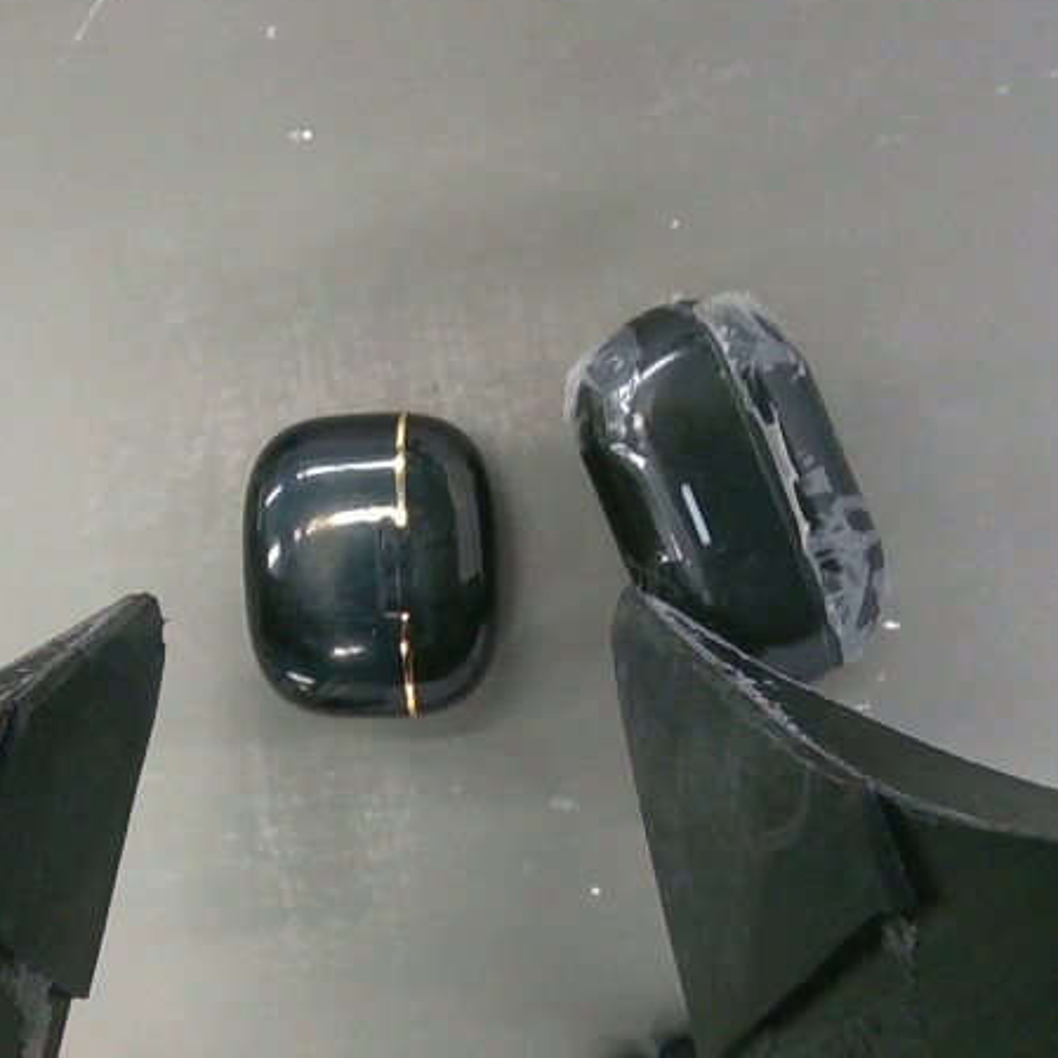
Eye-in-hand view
I need the width of the closed glossy black charging case. In m, please. Reply in plain English. Answer: I'd estimate 0.043 metres.
What distance separates the closed glossy black charging case from the camera? In m, please. Reply in plain English. Answer: Close to 0.154 metres.
